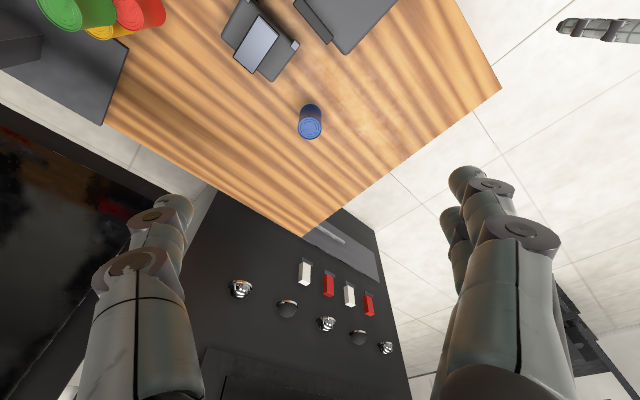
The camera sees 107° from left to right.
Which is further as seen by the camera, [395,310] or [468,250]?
[395,310]

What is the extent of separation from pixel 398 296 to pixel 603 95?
239.8cm

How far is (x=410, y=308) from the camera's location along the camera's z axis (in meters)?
3.077

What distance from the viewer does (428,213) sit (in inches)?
77.70

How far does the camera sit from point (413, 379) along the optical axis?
5.009 meters

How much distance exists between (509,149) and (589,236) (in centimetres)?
145.6

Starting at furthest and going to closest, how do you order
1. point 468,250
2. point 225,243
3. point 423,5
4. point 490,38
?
point 490,38, point 225,243, point 423,5, point 468,250

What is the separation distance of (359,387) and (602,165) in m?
2.165

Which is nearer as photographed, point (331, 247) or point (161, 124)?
point (161, 124)

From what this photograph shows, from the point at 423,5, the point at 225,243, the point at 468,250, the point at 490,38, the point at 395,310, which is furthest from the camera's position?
the point at 395,310

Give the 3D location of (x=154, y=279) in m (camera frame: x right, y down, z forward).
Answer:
(-0.049, 0.023, 0.071)

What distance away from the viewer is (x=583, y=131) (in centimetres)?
150.7

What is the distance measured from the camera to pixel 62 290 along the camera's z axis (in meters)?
0.310

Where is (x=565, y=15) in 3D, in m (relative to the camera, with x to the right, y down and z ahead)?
(1.149, -0.863, 1.130)

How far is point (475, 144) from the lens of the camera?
5.137 ft

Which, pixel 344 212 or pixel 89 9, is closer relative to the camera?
pixel 89 9

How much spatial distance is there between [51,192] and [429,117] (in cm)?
81.1

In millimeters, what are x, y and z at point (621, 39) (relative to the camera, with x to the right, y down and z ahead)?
(347, -185, 278)

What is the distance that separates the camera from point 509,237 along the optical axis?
0.215 ft

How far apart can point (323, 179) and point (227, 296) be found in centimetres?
54.2

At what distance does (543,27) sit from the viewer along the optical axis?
1160mm

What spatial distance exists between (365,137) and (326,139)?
0.383 ft

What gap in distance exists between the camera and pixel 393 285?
271.0 centimetres
